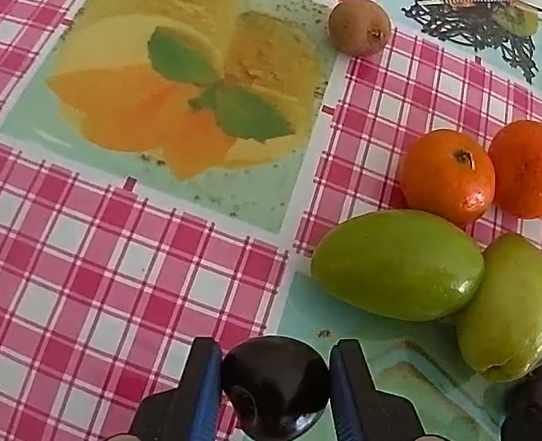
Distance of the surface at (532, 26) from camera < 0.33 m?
Yes
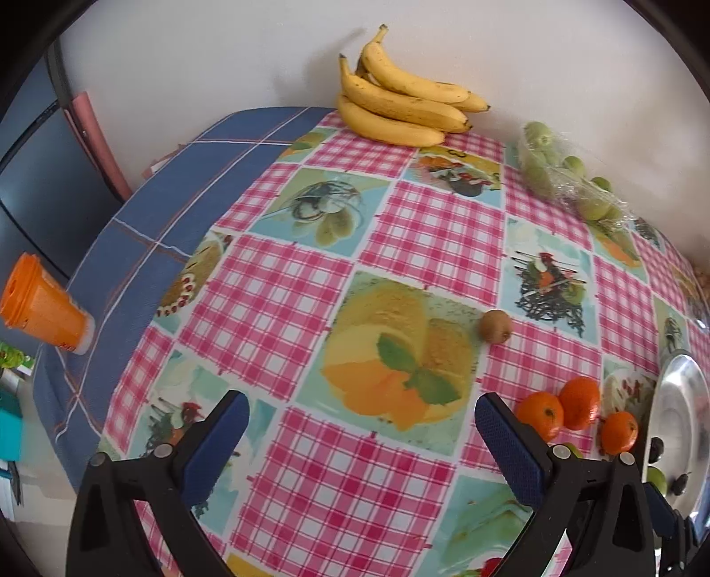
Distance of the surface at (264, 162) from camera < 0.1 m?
No
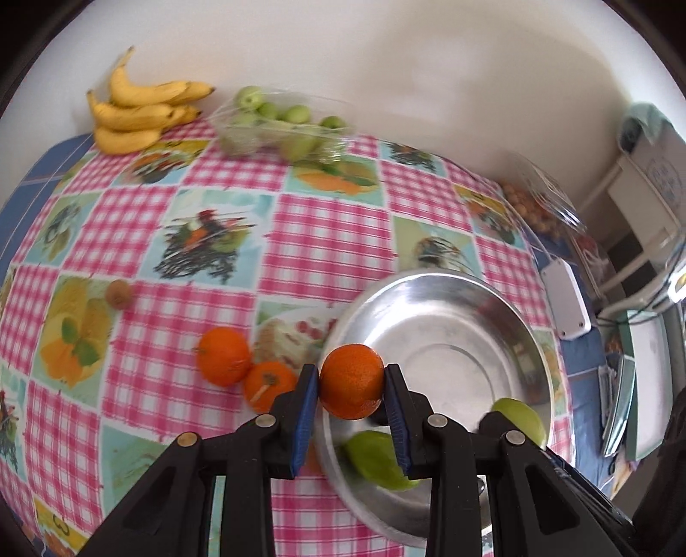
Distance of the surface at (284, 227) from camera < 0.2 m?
No
